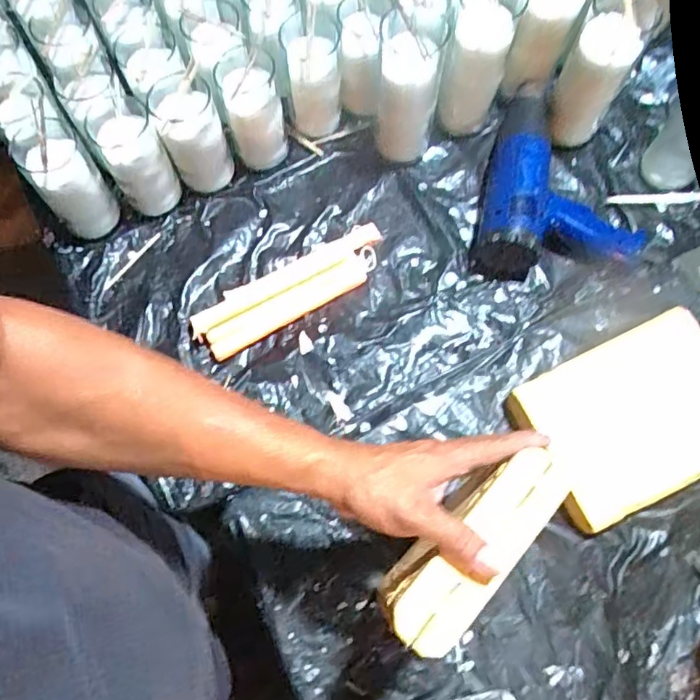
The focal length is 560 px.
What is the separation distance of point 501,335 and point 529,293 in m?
0.066

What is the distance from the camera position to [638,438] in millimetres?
571

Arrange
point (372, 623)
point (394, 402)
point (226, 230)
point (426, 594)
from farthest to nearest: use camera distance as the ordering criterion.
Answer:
point (226, 230) > point (394, 402) > point (372, 623) > point (426, 594)

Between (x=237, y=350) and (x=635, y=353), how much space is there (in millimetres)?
426

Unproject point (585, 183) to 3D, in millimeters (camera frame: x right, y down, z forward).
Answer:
(300, -213, 720)

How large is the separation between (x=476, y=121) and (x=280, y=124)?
251mm

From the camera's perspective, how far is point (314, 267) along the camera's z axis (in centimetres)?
64.5

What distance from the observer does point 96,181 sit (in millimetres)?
607

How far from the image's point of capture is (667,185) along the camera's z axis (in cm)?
70.5

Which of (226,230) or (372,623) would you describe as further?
(226,230)

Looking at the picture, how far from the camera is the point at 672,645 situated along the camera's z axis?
0.541 metres

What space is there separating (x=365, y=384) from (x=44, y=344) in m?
0.359

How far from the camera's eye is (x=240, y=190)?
69.6 cm

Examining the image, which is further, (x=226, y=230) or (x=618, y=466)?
(x=226, y=230)

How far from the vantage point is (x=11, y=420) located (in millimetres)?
326

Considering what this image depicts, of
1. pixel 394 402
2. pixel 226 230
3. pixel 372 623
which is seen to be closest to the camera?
pixel 372 623

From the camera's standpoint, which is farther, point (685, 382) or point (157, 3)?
point (157, 3)

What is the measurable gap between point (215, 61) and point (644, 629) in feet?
2.433

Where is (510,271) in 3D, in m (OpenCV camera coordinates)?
(0.188, -0.092, 0.660)

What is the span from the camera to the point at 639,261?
0.655 m

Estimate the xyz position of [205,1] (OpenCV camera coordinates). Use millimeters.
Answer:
(-163, -392, 634)

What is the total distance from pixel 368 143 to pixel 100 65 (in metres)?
0.319

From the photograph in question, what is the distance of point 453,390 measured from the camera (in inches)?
24.30
